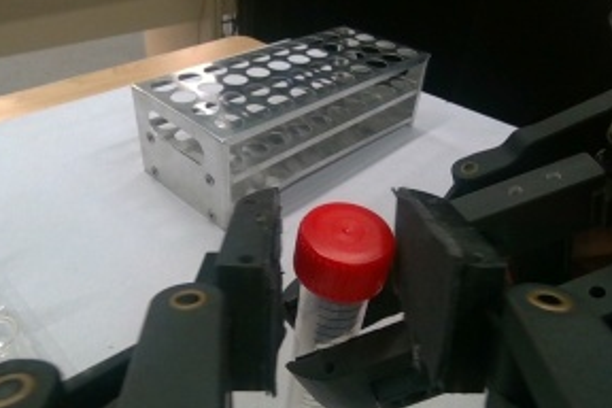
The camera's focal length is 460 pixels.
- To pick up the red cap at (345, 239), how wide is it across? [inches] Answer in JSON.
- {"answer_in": 0.8}
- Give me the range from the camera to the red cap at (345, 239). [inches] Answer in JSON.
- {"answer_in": 3.9}
